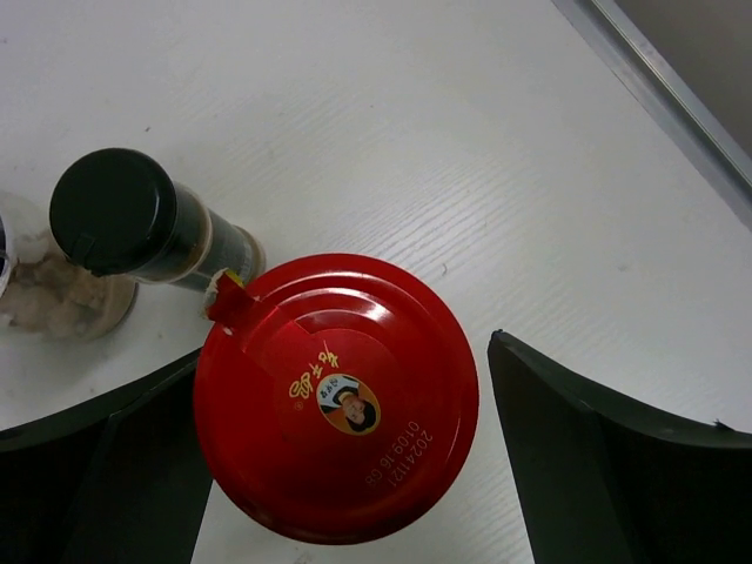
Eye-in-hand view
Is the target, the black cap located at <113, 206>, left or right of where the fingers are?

left

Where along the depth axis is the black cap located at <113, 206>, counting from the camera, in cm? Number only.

14.4

